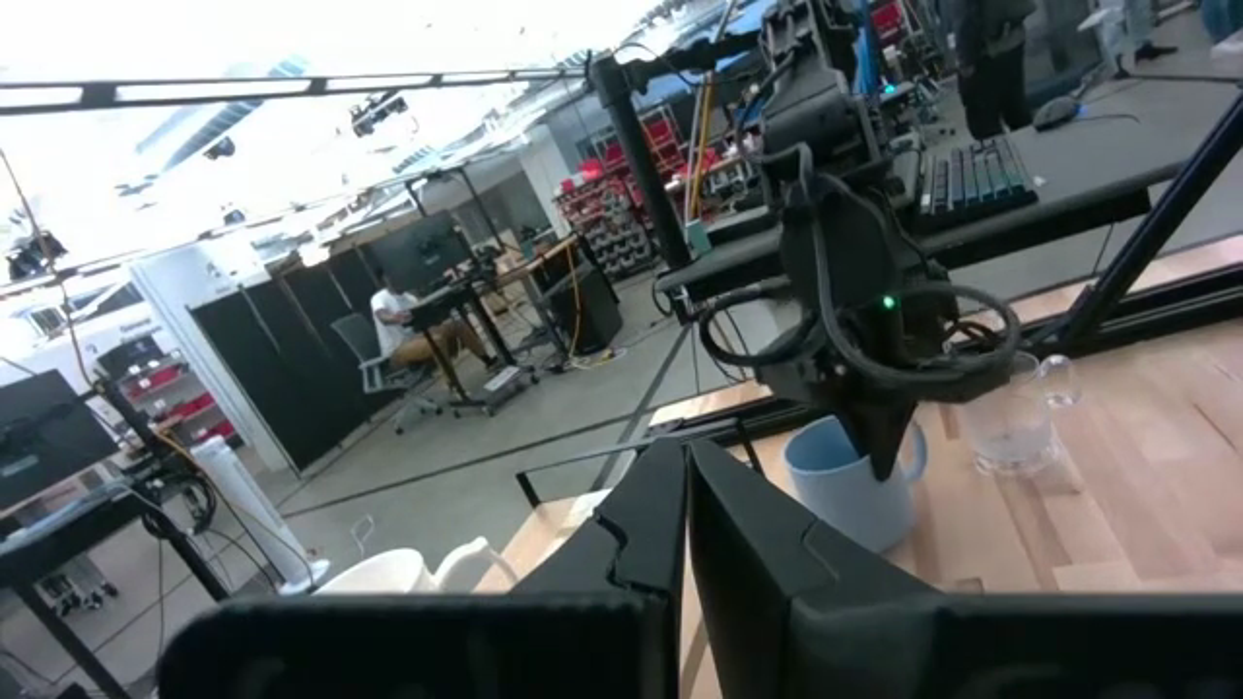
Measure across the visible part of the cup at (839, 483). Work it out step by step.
Actual span ≈ 9.6 cm
Opposite edges: (793, 481), (910, 487)
Span in pixels = √((910 − 793)² + (487 − 481)²) = 117 px
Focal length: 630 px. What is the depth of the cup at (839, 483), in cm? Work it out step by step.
Distance from the camera = focal length × actual span / span in pixels = 630 × 9.6 / 117 = 51.7 cm
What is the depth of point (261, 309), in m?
4.78
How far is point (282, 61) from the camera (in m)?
3.62
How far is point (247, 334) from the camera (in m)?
4.70
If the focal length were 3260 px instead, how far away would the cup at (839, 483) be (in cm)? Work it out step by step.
Distance from the camera = focal length × actual span / span in pixels = 3260 × 9.6 / 117 = 267.5 cm
